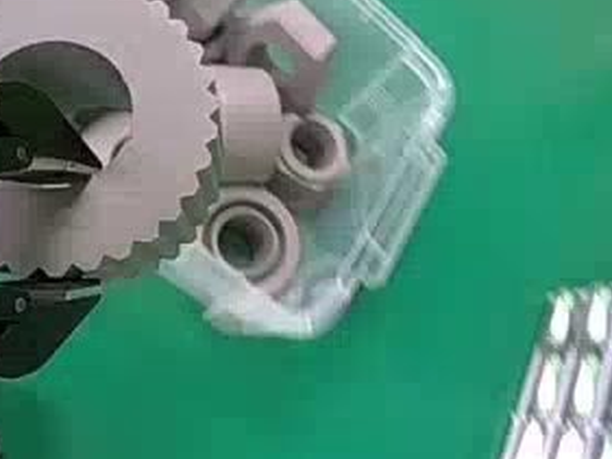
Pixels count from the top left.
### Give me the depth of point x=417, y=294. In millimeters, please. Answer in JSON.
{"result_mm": 511}

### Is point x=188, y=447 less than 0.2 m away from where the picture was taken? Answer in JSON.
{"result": false}

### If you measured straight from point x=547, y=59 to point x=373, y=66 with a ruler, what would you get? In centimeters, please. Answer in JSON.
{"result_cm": 43.8}

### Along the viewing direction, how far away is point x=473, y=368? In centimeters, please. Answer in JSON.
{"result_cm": 51.8}

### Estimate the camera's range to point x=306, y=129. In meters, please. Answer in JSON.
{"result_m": 0.453}

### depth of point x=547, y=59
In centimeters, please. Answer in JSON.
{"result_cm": 72.6}

